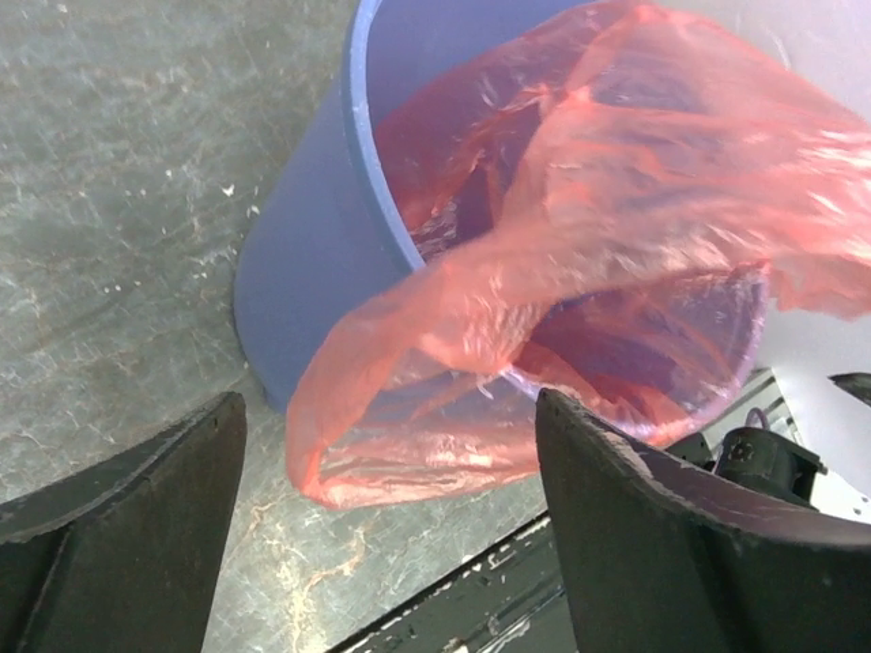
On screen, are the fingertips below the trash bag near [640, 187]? yes
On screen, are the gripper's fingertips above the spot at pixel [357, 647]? yes
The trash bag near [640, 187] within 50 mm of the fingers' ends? no
